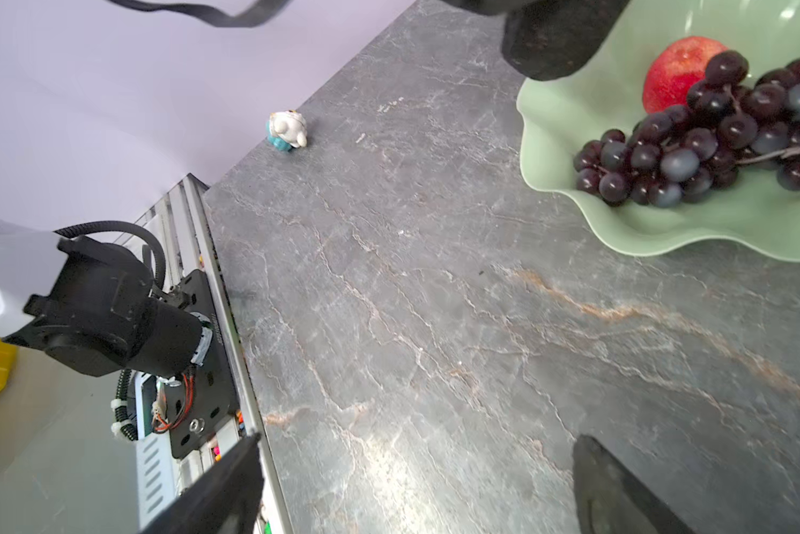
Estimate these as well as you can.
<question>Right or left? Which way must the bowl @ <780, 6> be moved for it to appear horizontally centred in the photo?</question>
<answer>left</answer>
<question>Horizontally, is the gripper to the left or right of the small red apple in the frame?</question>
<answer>left</answer>
